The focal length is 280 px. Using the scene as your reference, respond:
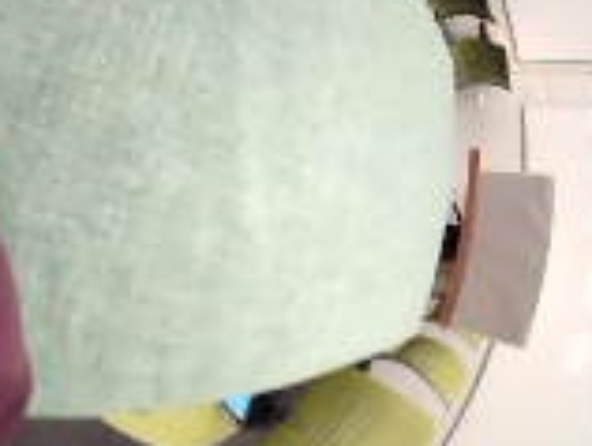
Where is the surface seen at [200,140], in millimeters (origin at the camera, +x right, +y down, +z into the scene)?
(-39, -35, 112)

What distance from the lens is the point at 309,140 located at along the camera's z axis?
0.545 ft

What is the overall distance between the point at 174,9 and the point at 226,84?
41mm

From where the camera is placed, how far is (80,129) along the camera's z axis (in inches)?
2.91

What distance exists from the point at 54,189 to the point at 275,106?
0.112m

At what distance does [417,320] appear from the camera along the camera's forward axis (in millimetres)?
424

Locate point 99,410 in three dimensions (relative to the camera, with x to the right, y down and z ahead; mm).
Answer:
(-82, 88, 91)

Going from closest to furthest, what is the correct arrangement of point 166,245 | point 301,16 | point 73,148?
point 73,148 < point 166,245 < point 301,16

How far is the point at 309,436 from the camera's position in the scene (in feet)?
1.943

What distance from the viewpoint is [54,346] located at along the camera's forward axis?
74 mm

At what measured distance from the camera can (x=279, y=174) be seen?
0.495 feet

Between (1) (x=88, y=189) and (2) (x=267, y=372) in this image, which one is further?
(2) (x=267, y=372)

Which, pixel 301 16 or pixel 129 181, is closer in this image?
pixel 129 181

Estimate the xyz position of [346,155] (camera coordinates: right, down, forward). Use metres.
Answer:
(0.036, -0.046, 0.199)

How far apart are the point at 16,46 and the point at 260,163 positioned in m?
0.115

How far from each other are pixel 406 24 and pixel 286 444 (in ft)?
2.675

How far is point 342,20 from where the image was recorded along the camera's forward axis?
185mm

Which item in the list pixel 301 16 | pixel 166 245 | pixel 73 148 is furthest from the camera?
pixel 301 16

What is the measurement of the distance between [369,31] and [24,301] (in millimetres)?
288

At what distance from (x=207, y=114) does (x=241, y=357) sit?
5.13 inches

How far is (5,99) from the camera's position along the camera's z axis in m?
0.052

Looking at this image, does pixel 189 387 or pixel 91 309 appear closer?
pixel 91 309

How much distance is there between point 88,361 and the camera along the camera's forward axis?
8.6 cm
